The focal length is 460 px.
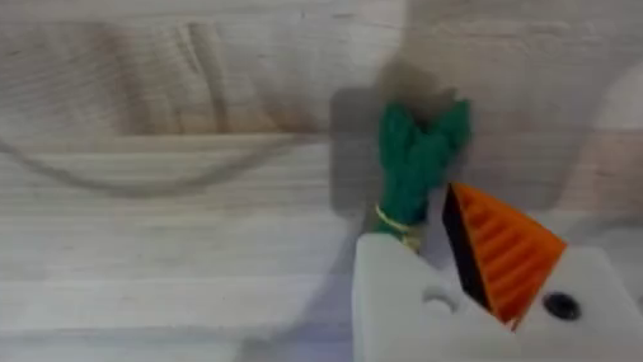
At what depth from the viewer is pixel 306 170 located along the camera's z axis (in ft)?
0.69

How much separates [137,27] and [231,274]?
0.419 ft

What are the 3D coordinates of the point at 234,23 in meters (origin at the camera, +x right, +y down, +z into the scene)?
(-0.032, -0.058, 0.176)

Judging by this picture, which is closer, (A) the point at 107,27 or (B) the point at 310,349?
(A) the point at 107,27

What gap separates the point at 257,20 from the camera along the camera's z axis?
17.5 centimetres

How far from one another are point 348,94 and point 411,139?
0.102 feet

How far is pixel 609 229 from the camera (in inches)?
8.72

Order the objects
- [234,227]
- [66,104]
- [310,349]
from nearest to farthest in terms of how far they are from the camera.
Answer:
[66,104], [234,227], [310,349]

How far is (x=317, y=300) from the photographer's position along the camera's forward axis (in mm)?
253

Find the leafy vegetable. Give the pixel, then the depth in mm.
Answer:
(421, 154), 195 mm

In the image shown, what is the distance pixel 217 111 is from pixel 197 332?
141 mm

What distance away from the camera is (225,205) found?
220 mm

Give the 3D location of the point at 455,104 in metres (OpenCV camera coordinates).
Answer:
(0.055, -0.031, 0.189)

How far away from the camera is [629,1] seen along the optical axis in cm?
16.6

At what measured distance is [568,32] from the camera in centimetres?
17.3

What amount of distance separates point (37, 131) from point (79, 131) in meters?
0.02

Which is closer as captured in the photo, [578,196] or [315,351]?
[578,196]

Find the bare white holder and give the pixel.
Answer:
[408, 305]

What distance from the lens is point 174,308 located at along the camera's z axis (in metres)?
0.26
